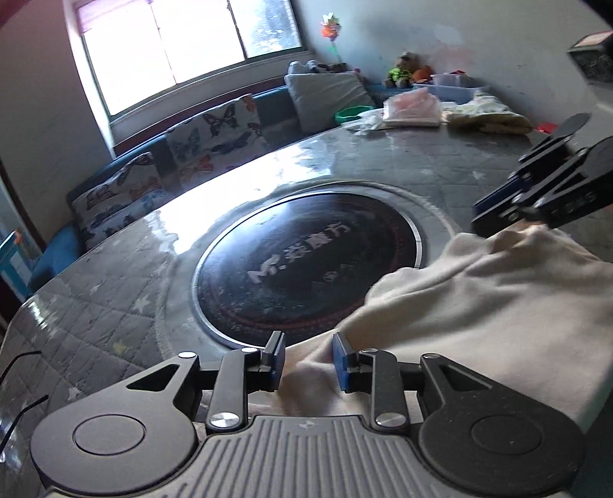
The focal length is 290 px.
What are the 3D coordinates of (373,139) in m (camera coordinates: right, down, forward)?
(0.126, -0.251, 0.499)

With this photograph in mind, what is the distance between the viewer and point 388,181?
352mm

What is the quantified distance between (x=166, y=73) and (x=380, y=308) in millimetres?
2801

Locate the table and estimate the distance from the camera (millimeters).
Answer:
(115,307), 288 millimeters

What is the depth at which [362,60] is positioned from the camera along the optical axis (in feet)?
6.24

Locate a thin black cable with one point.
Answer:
[24,410]

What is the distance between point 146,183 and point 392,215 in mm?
1637

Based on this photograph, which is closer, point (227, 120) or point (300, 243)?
point (300, 243)

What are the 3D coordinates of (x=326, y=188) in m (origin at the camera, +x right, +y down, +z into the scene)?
(0.025, -0.111, 0.379)

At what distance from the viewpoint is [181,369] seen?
83 mm

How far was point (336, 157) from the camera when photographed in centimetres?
45.8

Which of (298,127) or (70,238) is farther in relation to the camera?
(298,127)

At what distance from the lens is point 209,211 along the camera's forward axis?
0.41 m

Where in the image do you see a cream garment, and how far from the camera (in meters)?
[479, 307], 0.156 meters

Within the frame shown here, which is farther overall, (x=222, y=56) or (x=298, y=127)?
(x=222, y=56)

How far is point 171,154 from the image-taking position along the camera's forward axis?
1525 millimetres

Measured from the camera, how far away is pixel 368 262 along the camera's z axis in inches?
9.81

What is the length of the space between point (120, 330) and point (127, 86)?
2.65 metres

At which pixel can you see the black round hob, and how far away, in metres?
[307,264], 0.267 metres

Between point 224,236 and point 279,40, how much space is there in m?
2.93

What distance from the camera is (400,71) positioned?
5.250 ft
